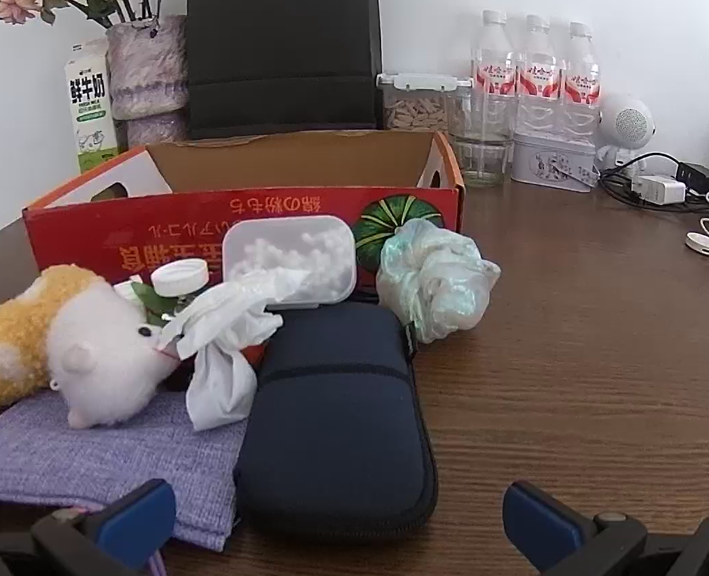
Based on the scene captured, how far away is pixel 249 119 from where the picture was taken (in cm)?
65.4

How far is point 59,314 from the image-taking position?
0.224m

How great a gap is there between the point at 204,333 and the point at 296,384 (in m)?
0.044

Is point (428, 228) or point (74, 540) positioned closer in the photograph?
point (74, 540)

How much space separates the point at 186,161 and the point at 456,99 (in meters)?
0.334

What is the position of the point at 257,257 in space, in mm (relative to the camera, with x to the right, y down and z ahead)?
(-49, -16, 254)

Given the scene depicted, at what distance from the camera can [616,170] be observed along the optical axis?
64.5 cm

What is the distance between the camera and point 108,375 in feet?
0.644

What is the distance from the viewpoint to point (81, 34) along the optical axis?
0.725m

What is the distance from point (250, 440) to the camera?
0.181 metres

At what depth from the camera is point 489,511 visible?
0.582 feet

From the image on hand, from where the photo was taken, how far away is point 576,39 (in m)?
0.608

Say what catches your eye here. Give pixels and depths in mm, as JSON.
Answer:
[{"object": "dark blue zip case", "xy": [340, 418], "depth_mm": 187}]

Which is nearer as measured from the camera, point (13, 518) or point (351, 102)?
point (13, 518)

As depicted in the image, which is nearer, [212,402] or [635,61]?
[212,402]

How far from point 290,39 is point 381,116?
15.8cm

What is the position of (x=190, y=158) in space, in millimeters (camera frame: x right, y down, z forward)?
(-183, -151, 540)

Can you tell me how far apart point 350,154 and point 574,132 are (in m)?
0.342
